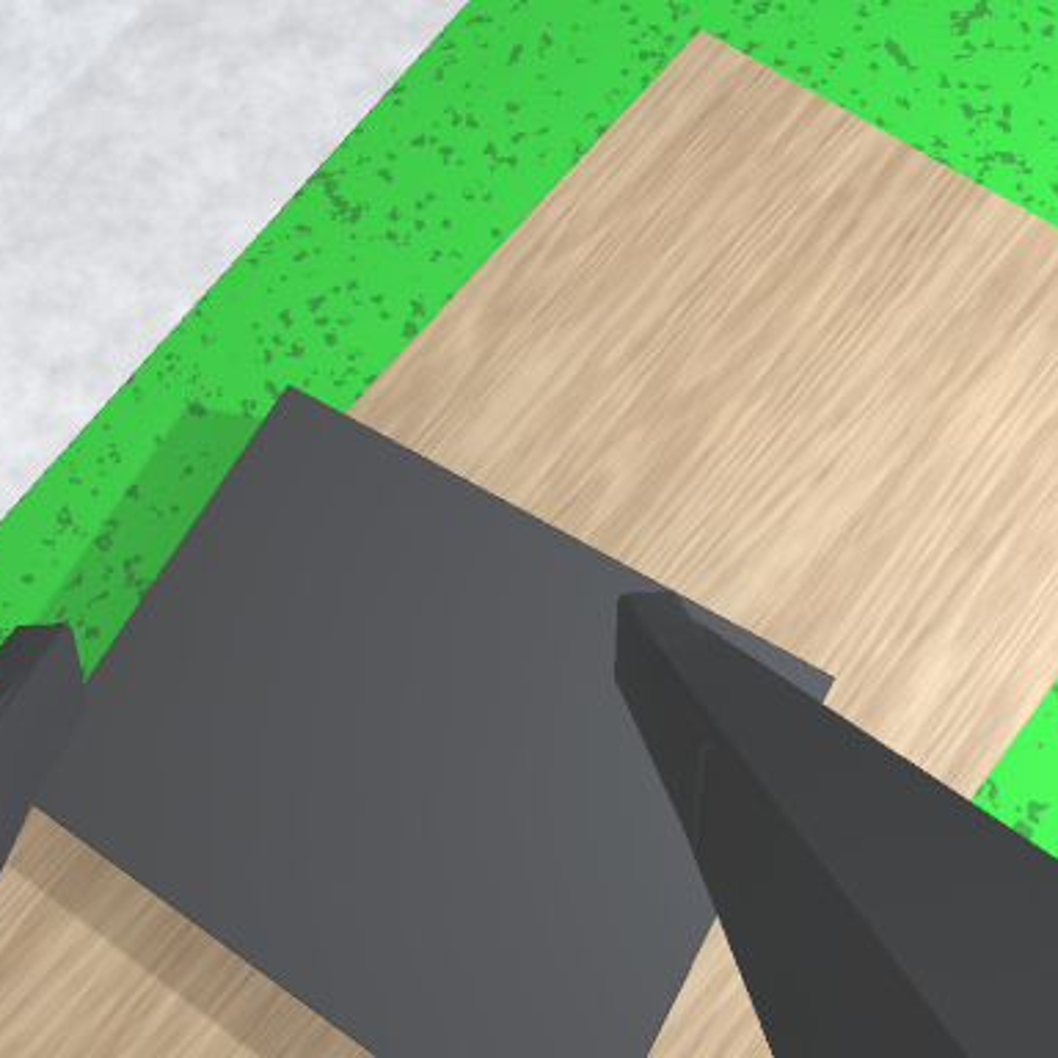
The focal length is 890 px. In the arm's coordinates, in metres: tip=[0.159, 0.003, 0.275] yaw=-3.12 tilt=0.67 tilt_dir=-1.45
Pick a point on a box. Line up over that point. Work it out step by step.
Box: pixel (398, 756)
Spot straight below the gripper: (431, 730)
Offset right in the picture ≈ -0.012 m
Offset up in the picture ≈ -0.009 m
Picture right, in the arm's axes = (cos(yaw), sin(yaw)) = (cos(-3.12), sin(-3.12)) = (-1.000, -0.022)
Picture up, in the arm's axes = (-sin(yaw), cos(yaw)) = (0.022, -1.000)
Move = offset right · picture right + offset up · picture up = -0.012 · (-1.000, -0.022) + (-0.009) · (0.022, -1.000) = (0.012, 0.009) m
Goal = tip + move = (0.159, 0.003) + (0.012, 0.009) = (0.171, 0.012) m
Distance to move = √(0.012² + 0.009²) = 0.015 m
Lined up before moving (within 0.02 m)? 0.015 < 0.02, so yes
